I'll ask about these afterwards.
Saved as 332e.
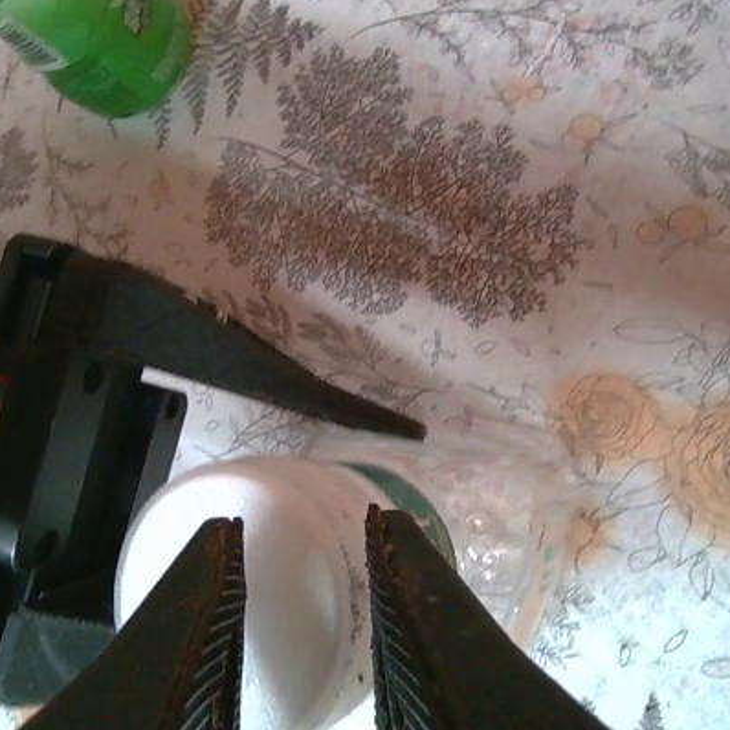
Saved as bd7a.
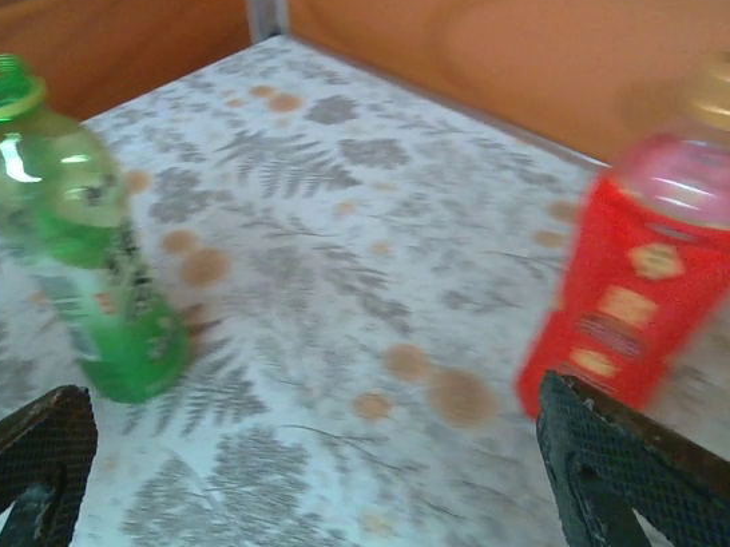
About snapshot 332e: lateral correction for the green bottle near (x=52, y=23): Left
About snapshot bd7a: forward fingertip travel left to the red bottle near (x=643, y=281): 4.2 inches
